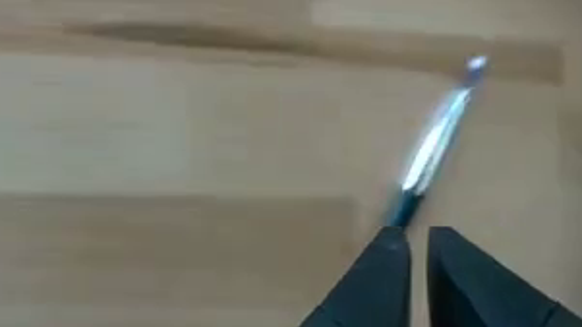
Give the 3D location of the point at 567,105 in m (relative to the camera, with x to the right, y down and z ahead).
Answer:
(0.080, -0.017, 0.173)

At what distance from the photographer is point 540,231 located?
0.176 metres

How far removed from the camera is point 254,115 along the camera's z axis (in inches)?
6.58

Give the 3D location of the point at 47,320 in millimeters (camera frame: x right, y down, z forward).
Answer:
(-61, 40, 169)

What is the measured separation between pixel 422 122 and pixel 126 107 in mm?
77

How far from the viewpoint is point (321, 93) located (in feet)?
0.551

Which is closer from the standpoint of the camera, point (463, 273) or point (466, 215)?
point (463, 273)

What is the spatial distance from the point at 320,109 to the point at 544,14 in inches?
2.73

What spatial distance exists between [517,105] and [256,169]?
0.246ft

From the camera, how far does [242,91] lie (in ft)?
0.546

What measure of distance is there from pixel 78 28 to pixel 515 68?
0.380 ft

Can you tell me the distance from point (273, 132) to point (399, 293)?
95mm

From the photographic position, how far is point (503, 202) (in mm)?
174

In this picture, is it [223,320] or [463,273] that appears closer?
[463,273]

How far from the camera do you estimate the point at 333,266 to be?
0.173m

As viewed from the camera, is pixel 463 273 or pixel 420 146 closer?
pixel 463 273

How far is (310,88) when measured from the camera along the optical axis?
0.550 feet

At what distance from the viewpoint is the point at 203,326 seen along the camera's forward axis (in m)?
0.172

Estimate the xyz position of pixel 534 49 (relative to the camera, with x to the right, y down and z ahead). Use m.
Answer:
(0.069, -0.032, 0.171)

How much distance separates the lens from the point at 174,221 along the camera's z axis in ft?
0.553

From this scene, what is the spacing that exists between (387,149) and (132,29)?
0.073m
